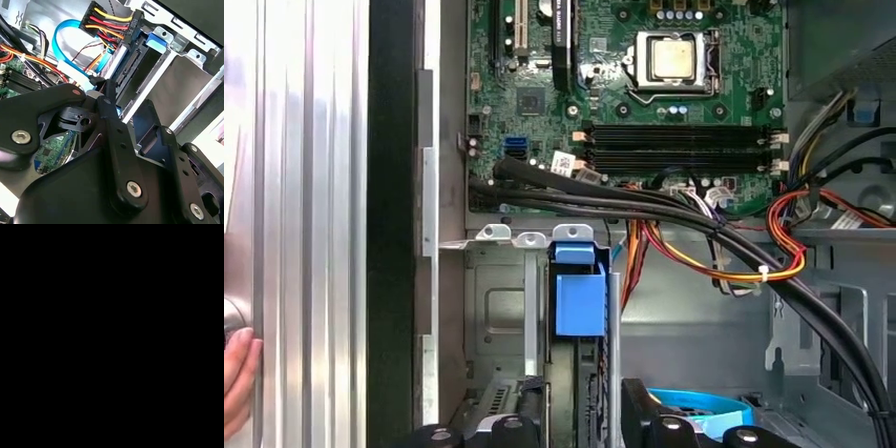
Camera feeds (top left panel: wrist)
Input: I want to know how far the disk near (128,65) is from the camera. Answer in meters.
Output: 0.167 meters
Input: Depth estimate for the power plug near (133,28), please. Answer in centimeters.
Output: 12.4 centimeters
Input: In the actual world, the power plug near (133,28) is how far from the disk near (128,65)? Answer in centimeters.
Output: 4.6 centimeters
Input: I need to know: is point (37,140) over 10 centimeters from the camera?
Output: no
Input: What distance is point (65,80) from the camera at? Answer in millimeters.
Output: 247 millimeters
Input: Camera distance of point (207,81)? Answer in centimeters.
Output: 15.9 centimeters
